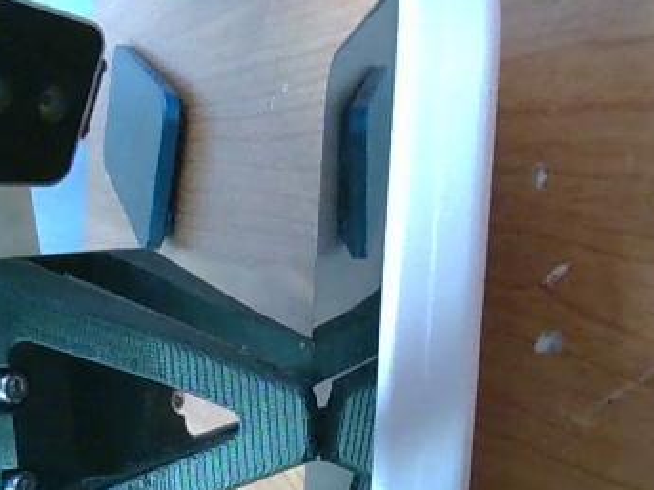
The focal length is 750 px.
Range to the spot at x=611, y=35?
About 11.2cm
Who's closer to the camera, the spot at x=456, y=315 or the spot at x=18, y=8?
The spot at x=456, y=315
From this vantage point, how far off is the spot at x=479, y=203?
About 8.8cm
Camera distance of the spot at x=298, y=35?
About 21.5cm
What's the distance between the spot at x=479, y=203 and the spot at x=18, y=8?
About 12.2cm
Need depth of the spot at x=124, y=355 from the camera.
About 14.6cm
